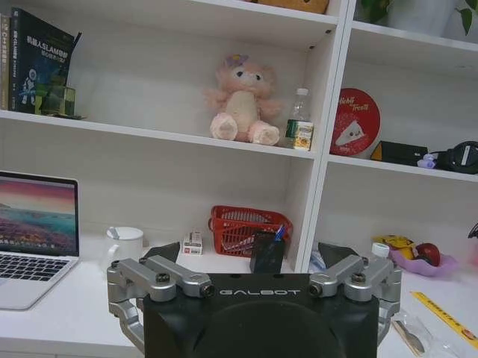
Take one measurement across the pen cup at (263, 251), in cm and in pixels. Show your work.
True span: about 8.4 cm
Endpoints: (251, 250), (283, 255)
Span in the image = sqrt((283 - 251)^2 + (255 - 250)^2) = 32 px
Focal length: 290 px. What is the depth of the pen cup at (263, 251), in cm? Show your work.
Distance from the camera = focal length * true span / span in the image = 290 * 8.4 / 32 = 76.1 cm
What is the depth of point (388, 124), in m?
1.027
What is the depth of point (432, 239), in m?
1.111
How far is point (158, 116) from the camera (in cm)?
97.5
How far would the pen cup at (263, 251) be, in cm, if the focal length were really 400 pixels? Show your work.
Distance from the camera = focal length * true span / span in the image = 400 * 8.4 / 32 = 105.0 cm
